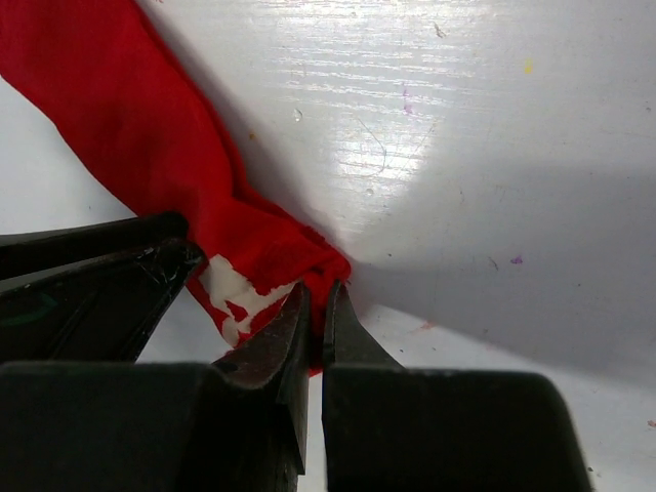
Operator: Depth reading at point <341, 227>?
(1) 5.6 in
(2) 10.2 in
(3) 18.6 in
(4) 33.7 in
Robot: 1
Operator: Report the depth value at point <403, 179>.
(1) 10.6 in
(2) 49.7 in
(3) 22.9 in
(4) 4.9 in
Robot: 4
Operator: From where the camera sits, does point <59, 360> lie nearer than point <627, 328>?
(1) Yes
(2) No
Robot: 2
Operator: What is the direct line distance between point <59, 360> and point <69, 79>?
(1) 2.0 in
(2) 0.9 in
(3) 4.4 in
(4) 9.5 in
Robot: 3
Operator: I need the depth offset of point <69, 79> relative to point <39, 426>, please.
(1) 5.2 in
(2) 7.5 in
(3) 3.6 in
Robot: 1
